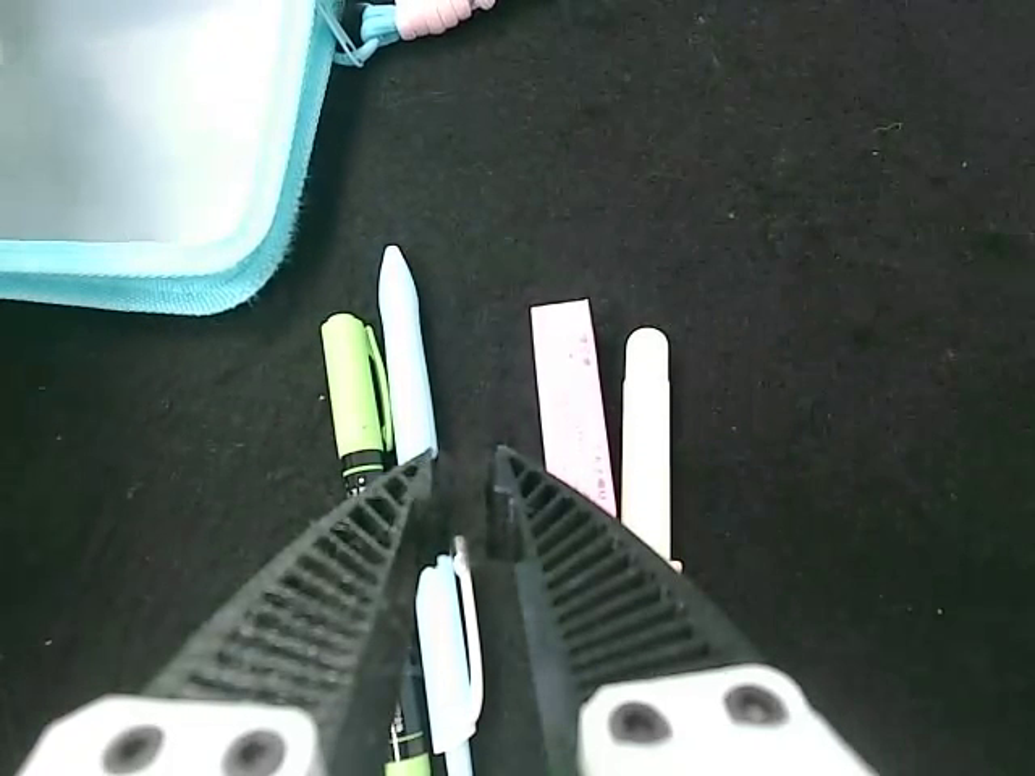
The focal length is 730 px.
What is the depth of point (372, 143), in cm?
23.9
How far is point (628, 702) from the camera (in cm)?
7.8
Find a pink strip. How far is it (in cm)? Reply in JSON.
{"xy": [570, 406], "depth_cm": 19.5}
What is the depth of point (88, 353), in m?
0.227
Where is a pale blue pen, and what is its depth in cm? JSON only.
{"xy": [408, 346], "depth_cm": 20.4}
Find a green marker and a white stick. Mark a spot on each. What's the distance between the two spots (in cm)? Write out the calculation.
Green marker: at (358, 406), depth ~ 19.8 cm
White stick: at (646, 438), depth ~ 19.5 cm
Offset across the image ~ 7.7 cm
Depth offset = 19.8 - 19.5 = 0.3 cm
Straight-line distance = sqrt(offset across the image**2 + depth offset**2) = sqrt(7.7**2 + 0.3**2) = 7.7 cm
